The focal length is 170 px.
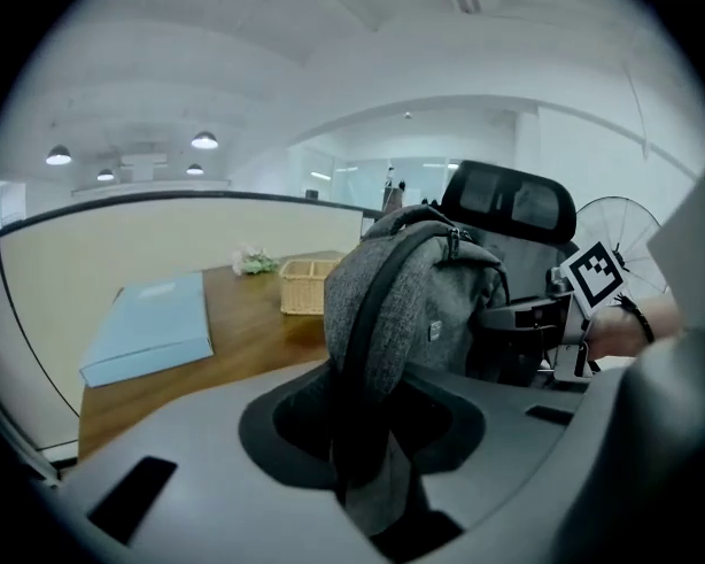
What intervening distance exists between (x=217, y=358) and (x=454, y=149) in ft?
13.03

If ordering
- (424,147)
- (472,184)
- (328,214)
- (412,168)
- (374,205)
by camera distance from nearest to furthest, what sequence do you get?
(472,184), (328,214), (424,147), (412,168), (374,205)

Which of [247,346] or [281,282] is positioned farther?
[281,282]

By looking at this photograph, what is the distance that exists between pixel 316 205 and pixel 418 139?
3.38 meters

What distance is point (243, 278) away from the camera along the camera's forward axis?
518mm

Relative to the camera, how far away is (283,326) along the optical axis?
0.33m

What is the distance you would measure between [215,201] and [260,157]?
4.06m

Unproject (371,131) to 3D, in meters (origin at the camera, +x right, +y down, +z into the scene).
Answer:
(0.394, -3.343, 3.088)

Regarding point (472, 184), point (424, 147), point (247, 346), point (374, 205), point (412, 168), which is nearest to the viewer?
point (247, 346)

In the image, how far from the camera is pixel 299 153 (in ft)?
9.57

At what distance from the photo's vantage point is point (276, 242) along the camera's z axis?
29.49 inches

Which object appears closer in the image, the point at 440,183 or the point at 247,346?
the point at 247,346

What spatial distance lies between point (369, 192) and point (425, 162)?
1.44 m

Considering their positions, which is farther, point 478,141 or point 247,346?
point 478,141

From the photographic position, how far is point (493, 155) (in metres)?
2.07

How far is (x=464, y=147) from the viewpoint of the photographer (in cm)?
229.9

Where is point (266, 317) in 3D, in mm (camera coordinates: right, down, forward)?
(-184, 77, 350)

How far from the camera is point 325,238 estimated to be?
38.57 inches

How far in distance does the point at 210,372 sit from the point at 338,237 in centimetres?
95.7

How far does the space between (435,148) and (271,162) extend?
11.026 feet

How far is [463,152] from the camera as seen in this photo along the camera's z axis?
7.712 feet

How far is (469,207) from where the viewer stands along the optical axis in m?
0.37

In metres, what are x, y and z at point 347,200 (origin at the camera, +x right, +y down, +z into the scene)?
(-0.144, -2.121, 4.241)
